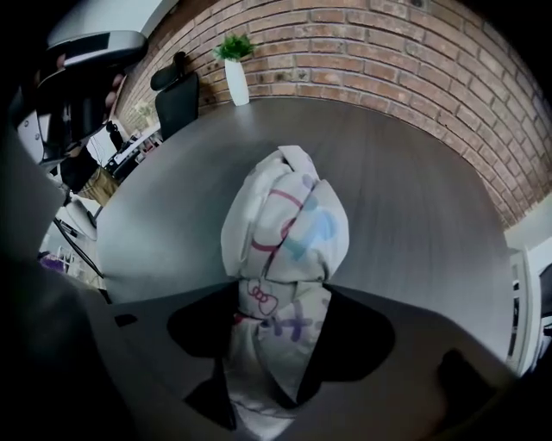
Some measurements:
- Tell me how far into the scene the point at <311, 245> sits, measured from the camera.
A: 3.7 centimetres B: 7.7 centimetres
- B
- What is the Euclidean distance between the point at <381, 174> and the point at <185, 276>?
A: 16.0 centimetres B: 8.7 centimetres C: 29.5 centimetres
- C
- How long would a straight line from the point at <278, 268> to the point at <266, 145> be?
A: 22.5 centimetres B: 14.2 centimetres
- A
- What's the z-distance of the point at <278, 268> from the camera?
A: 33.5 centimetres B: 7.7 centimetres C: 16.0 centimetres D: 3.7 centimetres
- B
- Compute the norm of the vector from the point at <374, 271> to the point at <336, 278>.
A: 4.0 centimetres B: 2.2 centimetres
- A
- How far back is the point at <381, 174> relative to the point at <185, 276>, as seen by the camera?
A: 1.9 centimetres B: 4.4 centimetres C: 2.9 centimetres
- B
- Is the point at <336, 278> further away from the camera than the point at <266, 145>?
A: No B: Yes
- A
